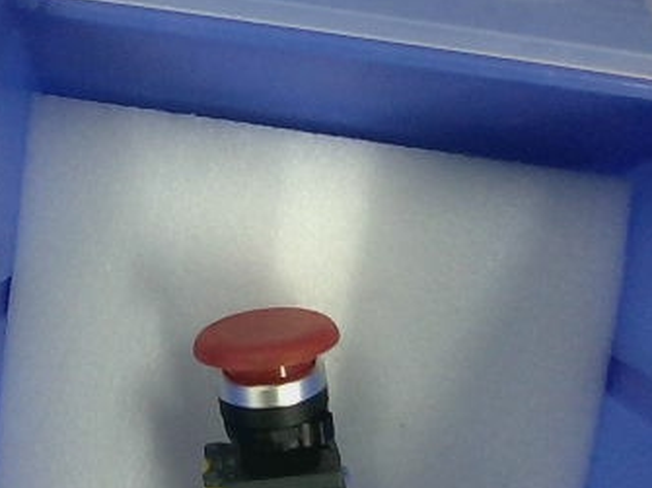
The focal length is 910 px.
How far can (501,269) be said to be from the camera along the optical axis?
0.877ft

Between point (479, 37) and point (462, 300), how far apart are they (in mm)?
81

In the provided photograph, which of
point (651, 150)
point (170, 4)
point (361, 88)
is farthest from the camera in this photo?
point (651, 150)

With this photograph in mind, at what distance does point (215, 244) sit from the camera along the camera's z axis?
25.7 cm

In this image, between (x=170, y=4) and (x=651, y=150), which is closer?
(x=170, y=4)

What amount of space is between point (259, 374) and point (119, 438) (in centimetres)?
5.8

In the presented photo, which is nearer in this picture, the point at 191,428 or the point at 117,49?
the point at 117,49

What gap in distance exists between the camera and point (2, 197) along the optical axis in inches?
8.91

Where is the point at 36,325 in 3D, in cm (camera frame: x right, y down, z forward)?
(-8.3, 2.3, 25.3)

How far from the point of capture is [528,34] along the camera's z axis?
223mm

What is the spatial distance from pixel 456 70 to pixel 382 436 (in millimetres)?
112

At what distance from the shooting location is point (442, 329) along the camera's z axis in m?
0.268

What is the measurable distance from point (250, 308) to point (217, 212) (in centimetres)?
2.9

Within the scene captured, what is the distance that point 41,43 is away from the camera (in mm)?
219

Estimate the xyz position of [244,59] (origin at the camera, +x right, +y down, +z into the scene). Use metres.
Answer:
(-0.020, -0.045, 0.220)

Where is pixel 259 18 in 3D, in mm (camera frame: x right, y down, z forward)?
(-16, -53, 211)

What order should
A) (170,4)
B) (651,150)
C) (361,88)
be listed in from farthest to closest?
1. (651,150)
2. (361,88)
3. (170,4)

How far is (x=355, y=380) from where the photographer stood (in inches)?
10.52

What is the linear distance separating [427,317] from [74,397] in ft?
0.344

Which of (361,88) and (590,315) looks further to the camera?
(590,315)

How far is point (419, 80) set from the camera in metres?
0.224

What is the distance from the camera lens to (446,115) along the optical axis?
0.240m

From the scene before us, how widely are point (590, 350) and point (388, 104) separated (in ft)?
0.322
